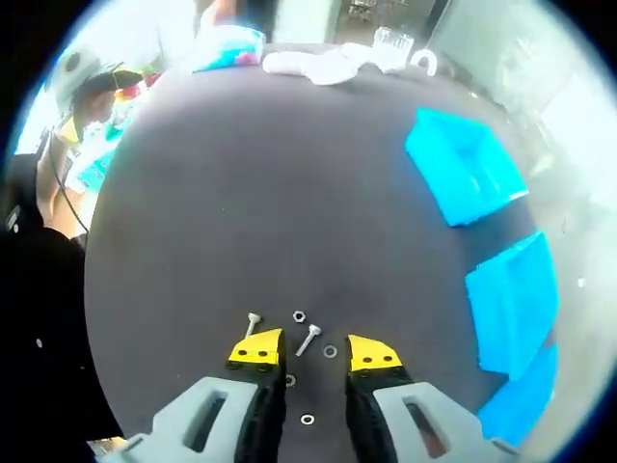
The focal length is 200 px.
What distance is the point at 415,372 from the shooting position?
0.409 feet

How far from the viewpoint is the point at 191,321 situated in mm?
116

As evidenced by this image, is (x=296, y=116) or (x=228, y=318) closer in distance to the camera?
(x=228, y=318)

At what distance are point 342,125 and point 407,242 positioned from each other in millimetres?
141

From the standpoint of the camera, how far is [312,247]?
14.8cm

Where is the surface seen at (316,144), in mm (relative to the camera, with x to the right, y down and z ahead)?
(-3, -91, 183)

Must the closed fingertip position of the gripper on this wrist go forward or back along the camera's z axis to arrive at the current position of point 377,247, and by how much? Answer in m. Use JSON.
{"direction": "forward", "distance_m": 0.028}

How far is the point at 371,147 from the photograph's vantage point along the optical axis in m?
0.193

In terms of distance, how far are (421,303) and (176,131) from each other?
30.6 cm

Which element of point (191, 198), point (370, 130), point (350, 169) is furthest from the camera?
point (370, 130)

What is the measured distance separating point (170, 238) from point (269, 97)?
7.71 inches

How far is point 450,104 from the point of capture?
0.293 m

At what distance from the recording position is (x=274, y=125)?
186mm

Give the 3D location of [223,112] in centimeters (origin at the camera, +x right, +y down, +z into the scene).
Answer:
(-11.3, -14.7, 18.6)

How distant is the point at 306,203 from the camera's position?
0.160 m

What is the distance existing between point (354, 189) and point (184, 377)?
0.681 ft

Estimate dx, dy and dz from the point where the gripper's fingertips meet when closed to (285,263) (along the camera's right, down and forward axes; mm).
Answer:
(-35, -37, 14)

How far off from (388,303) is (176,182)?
0.683 feet

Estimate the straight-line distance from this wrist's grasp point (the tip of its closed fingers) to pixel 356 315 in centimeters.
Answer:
1.7

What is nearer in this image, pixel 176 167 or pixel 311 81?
pixel 176 167

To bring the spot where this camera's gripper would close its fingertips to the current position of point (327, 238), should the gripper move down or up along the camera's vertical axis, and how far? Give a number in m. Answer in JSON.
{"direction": "up", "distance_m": 0.055}

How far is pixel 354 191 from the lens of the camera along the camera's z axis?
0.170m

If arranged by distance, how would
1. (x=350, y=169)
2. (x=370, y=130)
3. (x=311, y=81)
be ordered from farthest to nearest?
(x=311, y=81) > (x=370, y=130) > (x=350, y=169)

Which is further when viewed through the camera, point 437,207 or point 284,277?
point 437,207

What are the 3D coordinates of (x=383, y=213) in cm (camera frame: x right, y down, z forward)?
(5.4, -2.1, 16.7)

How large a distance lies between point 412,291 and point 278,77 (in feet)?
1.037

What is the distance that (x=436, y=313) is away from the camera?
5.67 inches
